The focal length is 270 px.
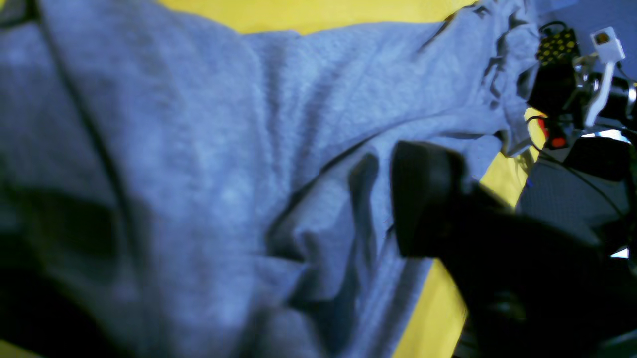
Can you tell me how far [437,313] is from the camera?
19.0cm

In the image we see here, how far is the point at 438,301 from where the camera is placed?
0.630 ft

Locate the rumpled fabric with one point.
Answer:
(224, 149)

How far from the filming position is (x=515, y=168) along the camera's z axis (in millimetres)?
385

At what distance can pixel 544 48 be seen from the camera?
816mm
